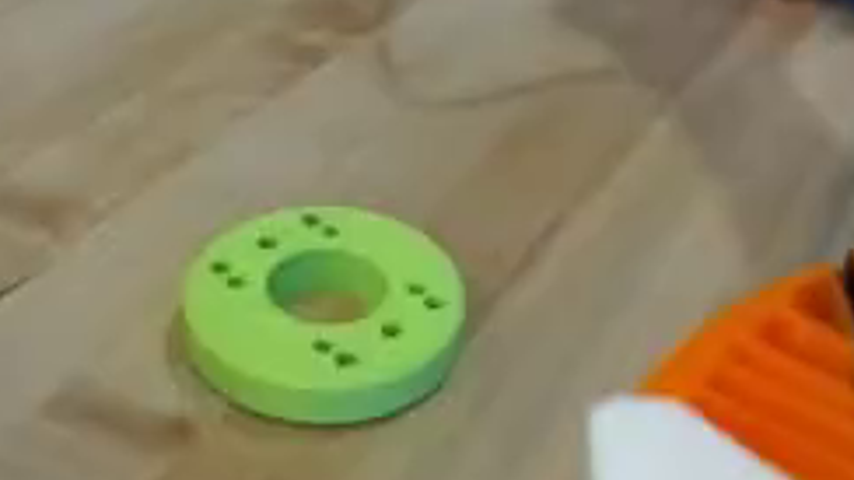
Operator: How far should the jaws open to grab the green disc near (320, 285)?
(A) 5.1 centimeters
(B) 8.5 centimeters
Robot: B
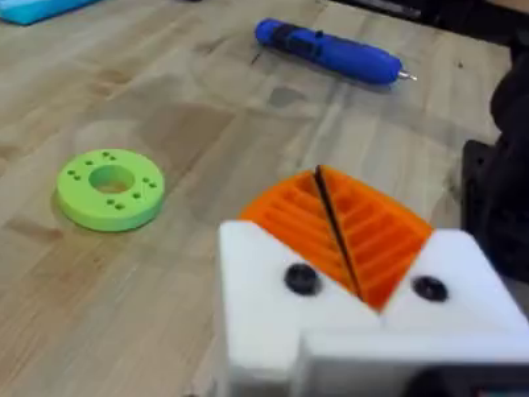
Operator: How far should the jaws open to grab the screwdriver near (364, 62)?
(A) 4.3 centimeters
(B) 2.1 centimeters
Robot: A
